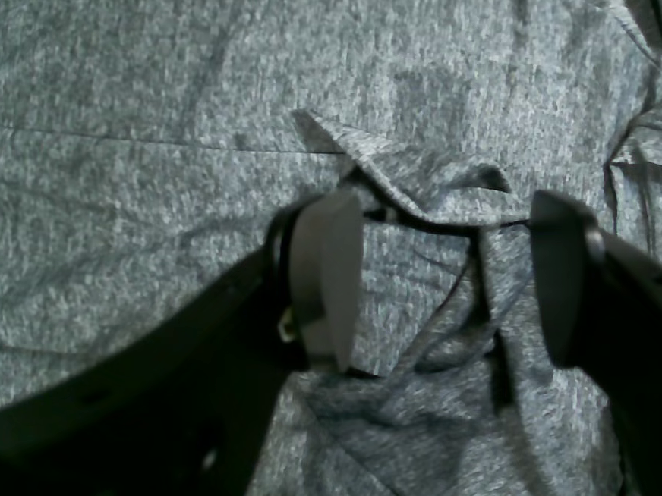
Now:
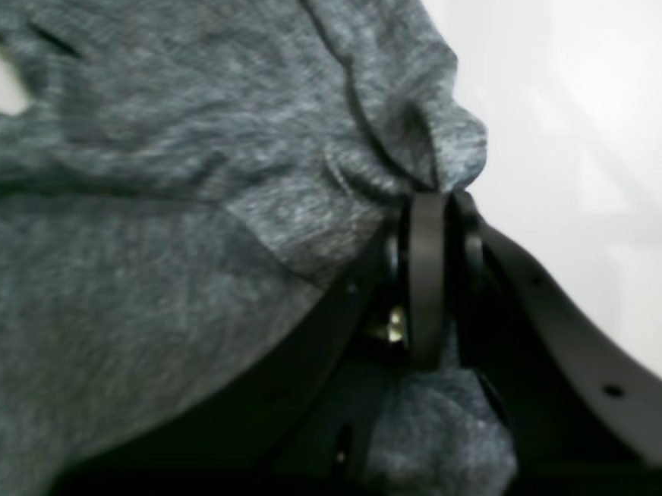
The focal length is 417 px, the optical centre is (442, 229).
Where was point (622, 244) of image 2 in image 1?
out of view
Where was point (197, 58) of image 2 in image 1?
out of view
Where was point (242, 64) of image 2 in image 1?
out of view
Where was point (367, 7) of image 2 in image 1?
out of view
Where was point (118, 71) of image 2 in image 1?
out of view
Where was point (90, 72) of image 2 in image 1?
out of view
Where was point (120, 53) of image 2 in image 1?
out of view
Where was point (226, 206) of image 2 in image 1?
out of view
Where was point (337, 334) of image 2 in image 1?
on the gripper
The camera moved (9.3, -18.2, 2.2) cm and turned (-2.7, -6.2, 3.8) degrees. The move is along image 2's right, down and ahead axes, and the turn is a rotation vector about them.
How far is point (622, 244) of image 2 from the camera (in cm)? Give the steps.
Same point in image 1: out of view, so can't triangulate
Depth: about 17.3 cm
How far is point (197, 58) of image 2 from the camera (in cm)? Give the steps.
Same point in image 1: out of view, so can't triangulate
Depth: about 13.5 cm
